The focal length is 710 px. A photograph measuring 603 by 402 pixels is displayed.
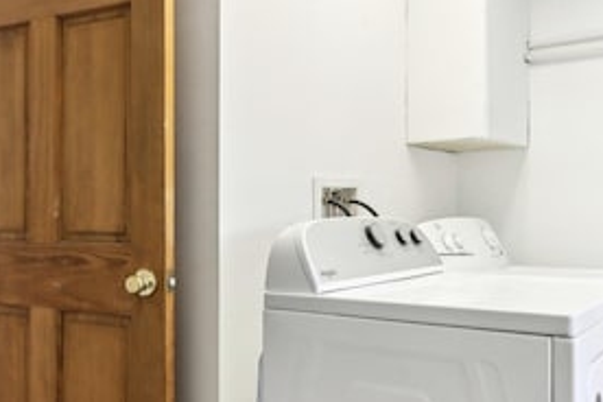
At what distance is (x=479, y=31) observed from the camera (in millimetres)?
2574

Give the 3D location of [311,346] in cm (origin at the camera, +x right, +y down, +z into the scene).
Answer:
(2, 31, 152)

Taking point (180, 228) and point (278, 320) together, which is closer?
point (278, 320)

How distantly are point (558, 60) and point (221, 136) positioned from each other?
1.69 meters

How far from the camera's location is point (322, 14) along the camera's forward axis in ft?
7.27

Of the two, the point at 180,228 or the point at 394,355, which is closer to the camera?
the point at 394,355

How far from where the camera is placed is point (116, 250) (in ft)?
5.85

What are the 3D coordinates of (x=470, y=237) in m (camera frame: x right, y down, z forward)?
(0.62, 0.14, 2.67)

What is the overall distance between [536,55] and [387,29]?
725 mm

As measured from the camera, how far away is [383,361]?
142cm

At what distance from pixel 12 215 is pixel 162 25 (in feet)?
2.37

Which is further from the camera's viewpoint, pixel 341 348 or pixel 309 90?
pixel 309 90

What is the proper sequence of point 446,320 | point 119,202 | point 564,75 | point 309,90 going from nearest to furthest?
1. point 446,320
2. point 119,202
3. point 309,90
4. point 564,75

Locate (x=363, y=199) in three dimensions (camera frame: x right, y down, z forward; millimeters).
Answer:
(204, -1, 2419)

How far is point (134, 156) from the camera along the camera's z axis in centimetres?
175

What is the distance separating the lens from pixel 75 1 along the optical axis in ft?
6.09

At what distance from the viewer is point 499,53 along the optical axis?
2685 millimetres

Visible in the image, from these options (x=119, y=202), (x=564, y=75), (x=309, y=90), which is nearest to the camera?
(x=119, y=202)

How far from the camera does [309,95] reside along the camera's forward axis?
84.2 inches

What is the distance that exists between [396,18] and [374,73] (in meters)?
0.28

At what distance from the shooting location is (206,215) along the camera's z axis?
182cm

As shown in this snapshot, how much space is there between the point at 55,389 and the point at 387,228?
39.0 inches

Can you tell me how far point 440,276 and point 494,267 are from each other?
0.77m
